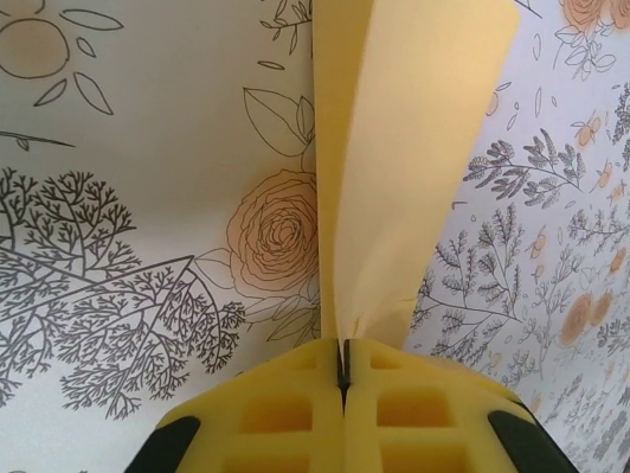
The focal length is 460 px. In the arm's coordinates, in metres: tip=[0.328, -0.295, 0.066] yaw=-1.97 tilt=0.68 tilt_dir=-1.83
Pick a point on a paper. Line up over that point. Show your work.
Paper: pixel (402, 121)
Going straight down, the gripper lands at: (231, 267)
Offset right in the picture ≈ 0.047 m
Offset up in the picture ≈ 0.038 m
Picture right, in the arm's axes = (cos(yaw), sin(yaw)) = (cos(-1.97), sin(-1.97)) = (-0.389, -0.921)
Picture up, in the arm's axes = (-sin(yaw), cos(yaw)) = (0.921, -0.389)
Move = offset right × picture right + offset up × picture up = 0.047 × (-0.389, -0.921) + 0.038 × (0.921, -0.389) = (0.017, -0.058) m
Target = tip + move = (0.328, -0.295) + (0.017, -0.058) = (0.345, -0.353) m
Distance to move = √(0.017² + (-0.058)²) = 0.060 m
Lined up before moving (within 0.02 m)? 0.060 ≥ 0.02, so no
